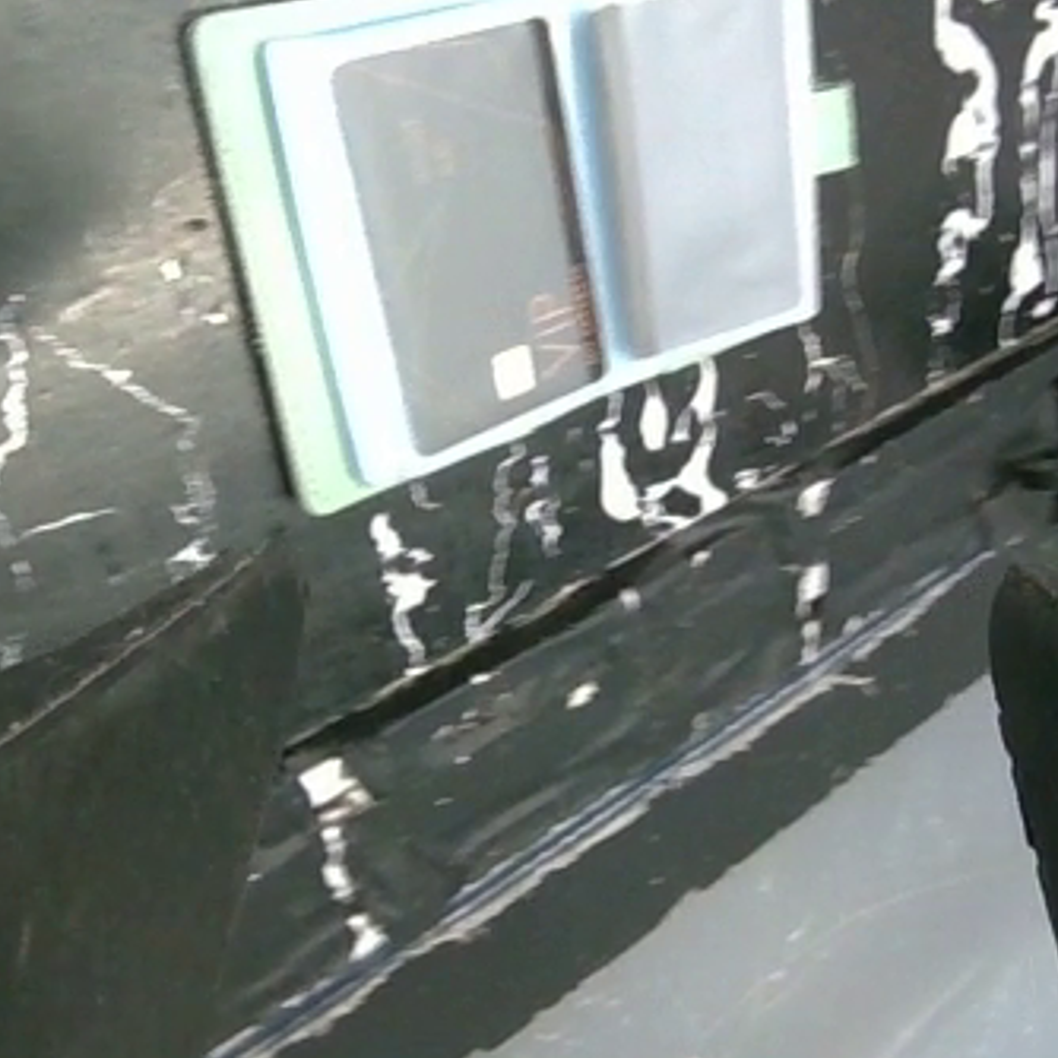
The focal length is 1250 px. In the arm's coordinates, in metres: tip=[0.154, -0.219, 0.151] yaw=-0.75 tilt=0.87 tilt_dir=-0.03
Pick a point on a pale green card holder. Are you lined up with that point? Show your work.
Pale green card holder: at (533, 207)
Where the gripper would land, going straight down: (197, 328)
Offset right in the image ≈ 0.073 m
Offset up in the image ≈ 0.017 m
Image right, in the arm's axes = (cos(yaw), sin(yaw)) = (cos(-0.75), sin(-0.75)) = (0.732, -0.682)
Image up, in the arm's axes = (-sin(yaw), cos(yaw)) = (0.682, 0.732)
Move = offset right × image right + offset up × image up = 0.073 × (0.732, -0.682) + 0.017 × (0.682, 0.732) = (0.065, -0.037) m
Target = tip + move = (0.154, -0.219) + (0.065, -0.037) = (0.219, -0.256) m
Length of the move = √(0.065² + (-0.037)²) = 0.075 m
Lined up (within 0.02 m)? 0.075 ≥ 0.02, so no
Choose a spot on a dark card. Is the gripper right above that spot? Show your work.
Dark card: at (460, 220)
Where the gripper would land, going straight down: (197, 328)
Offset right in the image ≈ 0.055 m
Offset up in the image ≈ 0.016 m
Image right, in the arm's axes = (cos(yaw), sin(yaw)) = (cos(-0.75), sin(-0.75)) = (0.732, -0.682)
Image up, in the arm's axes = (-sin(yaw), cos(yaw)) = (0.682, 0.732)
Move = offset right × image right + offset up × image up = 0.055 × (0.732, -0.682) + 0.016 × (0.682, 0.732) = (0.051, -0.026) m
Target = tip + move = (0.154, -0.219) + (0.051, -0.026) = (0.205, -0.245) m
Length of the move = √(0.051² + (-0.026)²) = 0.057 m
Lined up (within 0.02 m)? 0.057 ≥ 0.02, so no
